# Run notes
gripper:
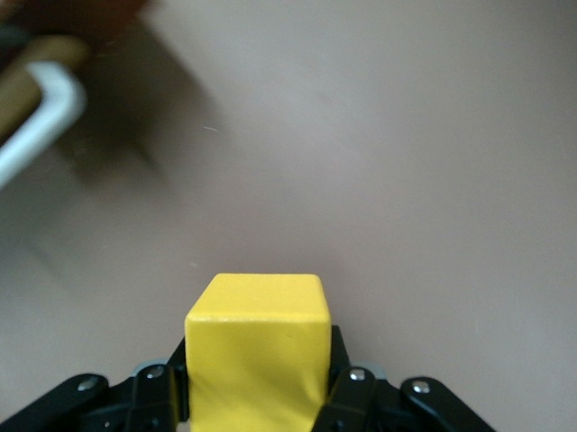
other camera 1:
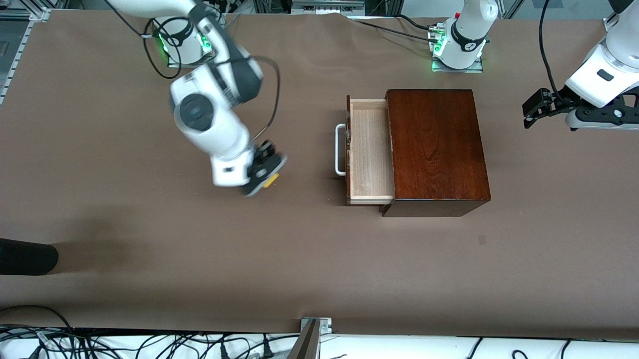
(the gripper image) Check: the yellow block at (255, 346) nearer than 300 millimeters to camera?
Yes.
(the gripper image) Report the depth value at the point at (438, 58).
338 millimeters.
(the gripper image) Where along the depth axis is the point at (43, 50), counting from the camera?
235 millimeters.
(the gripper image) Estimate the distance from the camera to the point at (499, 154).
335 millimeters.
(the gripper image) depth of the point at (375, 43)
343 millimeters.
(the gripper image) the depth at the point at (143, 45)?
367 millimeters.
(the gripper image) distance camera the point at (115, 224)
378 millimeters.
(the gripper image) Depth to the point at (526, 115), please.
332 millimeters.
